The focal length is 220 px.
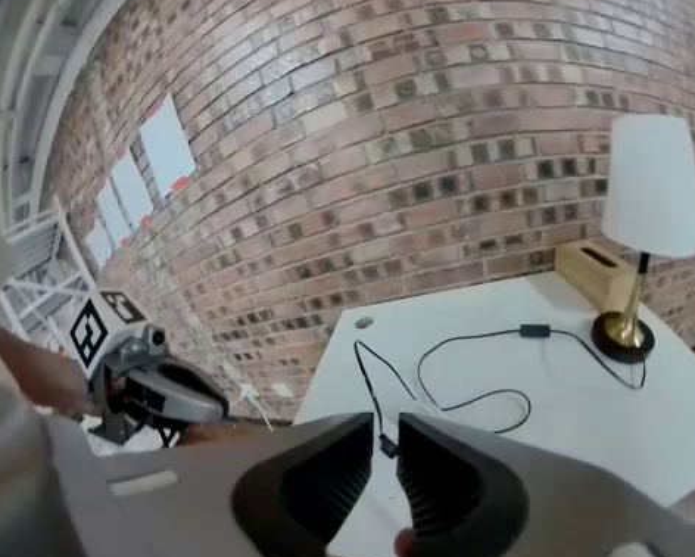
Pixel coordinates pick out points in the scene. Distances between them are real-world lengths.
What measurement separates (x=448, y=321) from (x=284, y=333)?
61.1cm

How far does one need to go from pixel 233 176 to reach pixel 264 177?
108mm

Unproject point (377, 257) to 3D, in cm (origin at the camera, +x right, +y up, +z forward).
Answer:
(8.3, 6.1, 61.7)

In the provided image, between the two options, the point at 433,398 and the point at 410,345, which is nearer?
the point at 433,398

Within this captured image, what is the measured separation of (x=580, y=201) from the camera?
1.278ft

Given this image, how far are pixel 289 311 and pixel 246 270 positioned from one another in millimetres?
203

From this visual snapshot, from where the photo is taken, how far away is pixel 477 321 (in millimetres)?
439

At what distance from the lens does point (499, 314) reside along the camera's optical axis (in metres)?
0.429

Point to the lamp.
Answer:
[650, 226]

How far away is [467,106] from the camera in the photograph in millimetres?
403

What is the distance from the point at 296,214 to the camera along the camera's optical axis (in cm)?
62.2

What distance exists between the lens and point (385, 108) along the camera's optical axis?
0.455 metres

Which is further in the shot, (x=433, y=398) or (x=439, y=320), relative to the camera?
(x=439, y=320)

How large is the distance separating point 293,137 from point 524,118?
0.567 meters

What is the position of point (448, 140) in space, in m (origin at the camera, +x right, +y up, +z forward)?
(0.223, 0.330, 0.448)

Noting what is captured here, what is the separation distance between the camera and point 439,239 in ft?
1.806

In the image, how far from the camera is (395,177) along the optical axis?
51.7 cm

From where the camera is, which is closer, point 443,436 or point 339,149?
point 443,436
